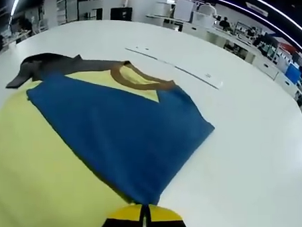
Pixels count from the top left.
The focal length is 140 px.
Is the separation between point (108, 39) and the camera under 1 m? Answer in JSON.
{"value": true}
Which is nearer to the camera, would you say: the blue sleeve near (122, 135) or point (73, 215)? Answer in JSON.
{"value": "point (73, 215)"}
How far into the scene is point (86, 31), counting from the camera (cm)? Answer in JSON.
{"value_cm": 63.3}
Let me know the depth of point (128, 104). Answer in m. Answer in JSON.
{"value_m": 0.199}
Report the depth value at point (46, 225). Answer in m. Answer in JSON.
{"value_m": 0.073}
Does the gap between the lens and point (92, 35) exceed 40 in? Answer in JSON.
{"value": false}
